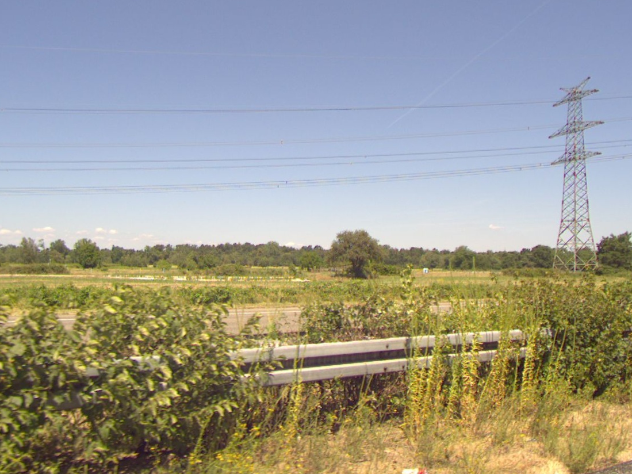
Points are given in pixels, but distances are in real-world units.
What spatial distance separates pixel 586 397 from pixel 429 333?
232 cm

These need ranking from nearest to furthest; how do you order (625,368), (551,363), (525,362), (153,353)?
(153,353)
(525,362)
(551,363)
(625,368)

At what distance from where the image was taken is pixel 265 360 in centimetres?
408

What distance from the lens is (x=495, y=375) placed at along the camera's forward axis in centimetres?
592

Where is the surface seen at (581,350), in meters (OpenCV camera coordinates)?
(2.80, 1.16, 6.33)

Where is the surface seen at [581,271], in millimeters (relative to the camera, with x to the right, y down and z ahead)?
(3031, 383, 6852)

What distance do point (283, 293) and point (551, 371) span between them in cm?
2237

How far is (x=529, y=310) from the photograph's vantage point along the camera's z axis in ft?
22.0

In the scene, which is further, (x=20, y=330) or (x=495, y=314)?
(x=495, y=314)

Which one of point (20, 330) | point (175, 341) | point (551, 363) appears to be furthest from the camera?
point (551, 363)

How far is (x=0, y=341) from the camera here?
10.8 ft

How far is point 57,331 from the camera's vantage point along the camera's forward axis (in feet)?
11.4

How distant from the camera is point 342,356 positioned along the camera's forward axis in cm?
492

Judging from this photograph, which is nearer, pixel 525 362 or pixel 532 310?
pixel 525 362

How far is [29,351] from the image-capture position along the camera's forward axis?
3557 millimetres

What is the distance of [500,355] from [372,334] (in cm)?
151

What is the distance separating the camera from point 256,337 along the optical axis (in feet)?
13.9

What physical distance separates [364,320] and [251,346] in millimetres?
1419

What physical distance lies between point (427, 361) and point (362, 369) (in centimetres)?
78

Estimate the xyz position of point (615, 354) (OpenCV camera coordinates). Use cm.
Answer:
(353, 135, 711)

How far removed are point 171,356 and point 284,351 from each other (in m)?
0.96

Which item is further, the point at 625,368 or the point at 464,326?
the point at 625,368

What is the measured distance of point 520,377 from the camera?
7008mm
